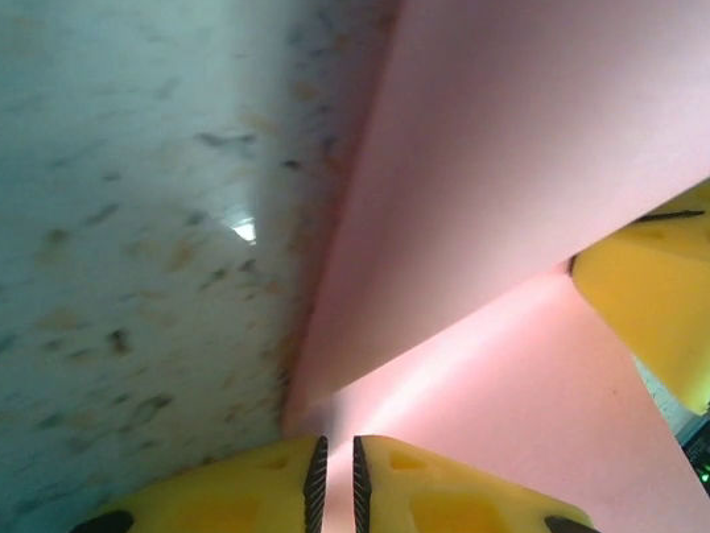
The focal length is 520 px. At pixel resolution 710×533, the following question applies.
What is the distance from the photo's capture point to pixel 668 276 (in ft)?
0.339

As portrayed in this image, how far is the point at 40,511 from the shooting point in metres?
0.061

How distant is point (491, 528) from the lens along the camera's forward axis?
2.57 inches

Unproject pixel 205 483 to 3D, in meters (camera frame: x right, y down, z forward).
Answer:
(-0.021, 0.030, 0.069)

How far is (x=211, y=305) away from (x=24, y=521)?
0.115ft

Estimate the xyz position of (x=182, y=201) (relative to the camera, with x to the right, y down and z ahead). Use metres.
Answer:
(-0.019, -0.007, 0.056)

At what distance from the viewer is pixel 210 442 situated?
0.075 metres

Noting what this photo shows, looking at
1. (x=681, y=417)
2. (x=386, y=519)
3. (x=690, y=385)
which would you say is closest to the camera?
(x=386, y=519)

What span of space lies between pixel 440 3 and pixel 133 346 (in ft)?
0.184

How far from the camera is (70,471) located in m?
0.062

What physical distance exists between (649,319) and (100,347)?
104 mm

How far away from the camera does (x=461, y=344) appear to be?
114 millimetres

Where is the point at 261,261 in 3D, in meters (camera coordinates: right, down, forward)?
(-0.012, -0.001, 0.067)

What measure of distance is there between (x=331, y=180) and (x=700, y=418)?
412 mm

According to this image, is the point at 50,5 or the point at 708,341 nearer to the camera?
the point at 50,5

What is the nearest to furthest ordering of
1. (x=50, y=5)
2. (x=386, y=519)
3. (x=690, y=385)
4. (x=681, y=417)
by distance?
(x=50, y=5)
(x=386, y=519)
(x=690, y=385)
(x=681, y=417)

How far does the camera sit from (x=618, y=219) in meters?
0.105

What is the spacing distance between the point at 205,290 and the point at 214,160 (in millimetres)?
16

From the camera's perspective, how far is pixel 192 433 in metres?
0.072

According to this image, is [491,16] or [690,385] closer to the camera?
[491,16]

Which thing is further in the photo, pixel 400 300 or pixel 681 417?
pixel 681 417

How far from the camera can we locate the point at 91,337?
0.056 meters

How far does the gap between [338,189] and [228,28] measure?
2.5 cm
